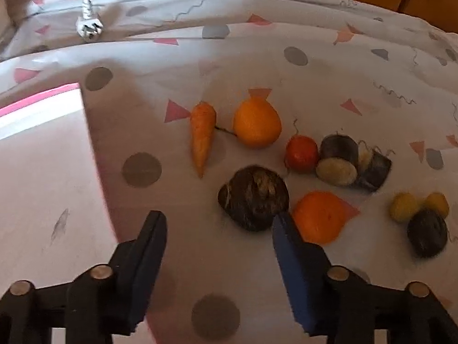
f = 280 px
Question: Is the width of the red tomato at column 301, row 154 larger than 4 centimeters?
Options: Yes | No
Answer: No

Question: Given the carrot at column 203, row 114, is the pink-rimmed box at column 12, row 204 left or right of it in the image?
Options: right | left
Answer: left

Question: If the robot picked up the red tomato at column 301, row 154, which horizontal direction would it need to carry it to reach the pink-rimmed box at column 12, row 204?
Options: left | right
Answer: left

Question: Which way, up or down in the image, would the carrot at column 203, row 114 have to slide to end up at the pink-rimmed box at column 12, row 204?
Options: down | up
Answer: down

